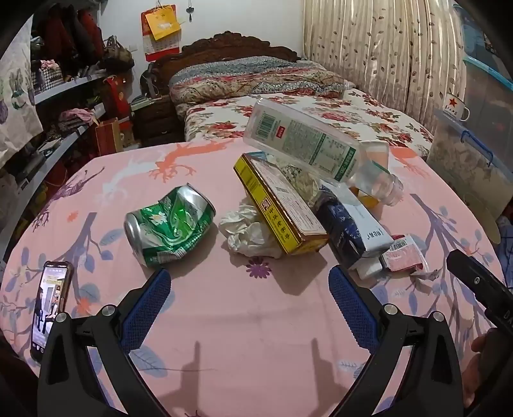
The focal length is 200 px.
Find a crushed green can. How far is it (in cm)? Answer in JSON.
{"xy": [168, 223], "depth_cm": 21.7}
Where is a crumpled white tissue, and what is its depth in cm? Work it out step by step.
Location: (248, 231)
Endpoints: (231, 211), (261, 256)
Apparent size = √((261 − 231)² + (256 − 211)²) = 54 px
True size ≈ 5.8 cm
Depth = focal length × true size ÷ apparent size = 200 × 5.8 ÷ 54 = 21.5 cm
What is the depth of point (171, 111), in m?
1.511
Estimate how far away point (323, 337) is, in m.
0.150
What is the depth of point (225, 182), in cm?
32.2
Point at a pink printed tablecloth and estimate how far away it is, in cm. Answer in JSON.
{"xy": [244, 321], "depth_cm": 16.6}
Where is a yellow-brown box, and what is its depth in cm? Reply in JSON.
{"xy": [279, 205], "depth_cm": 17.2}
